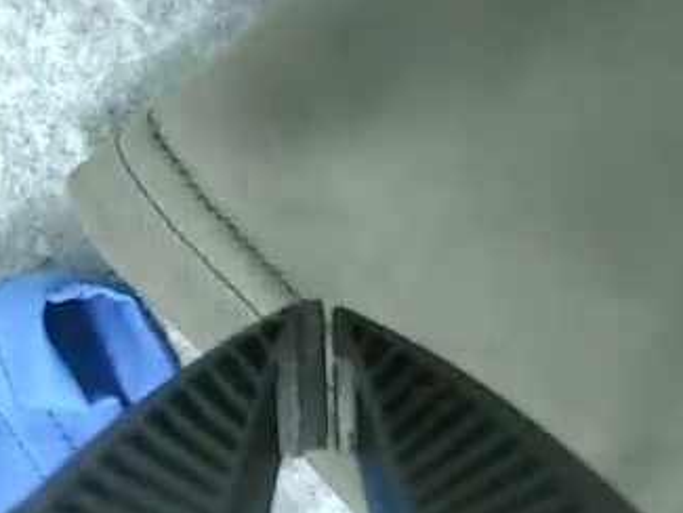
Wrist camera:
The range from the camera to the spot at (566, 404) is 15.9 cm.
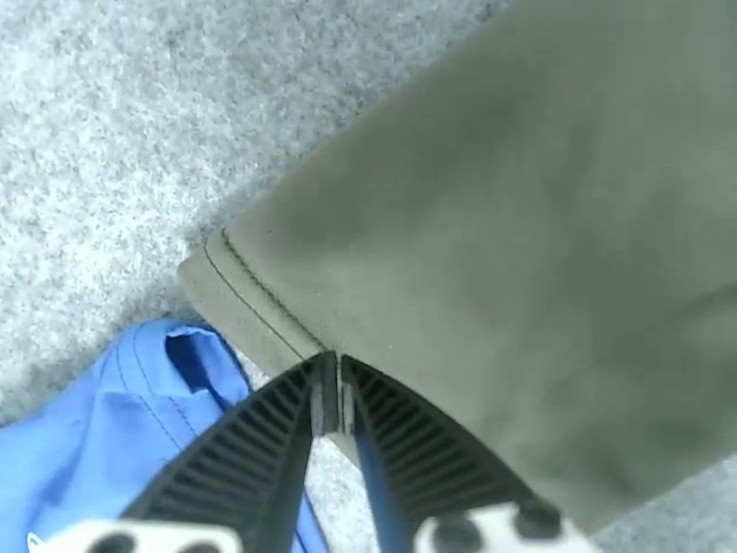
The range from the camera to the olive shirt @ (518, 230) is 14.6 cm.
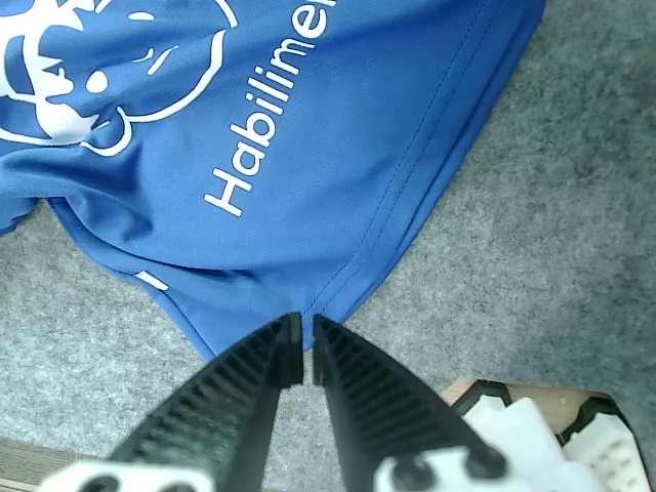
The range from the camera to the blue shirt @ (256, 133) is 21.0 cm.
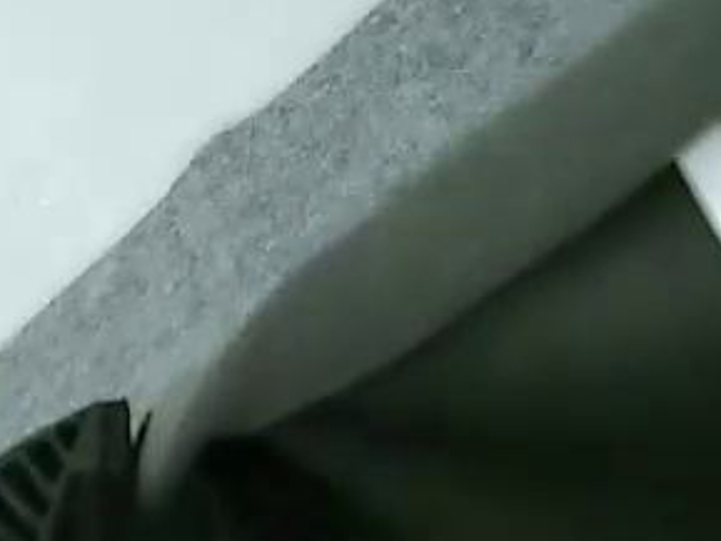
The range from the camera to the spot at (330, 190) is 41.7 cm.
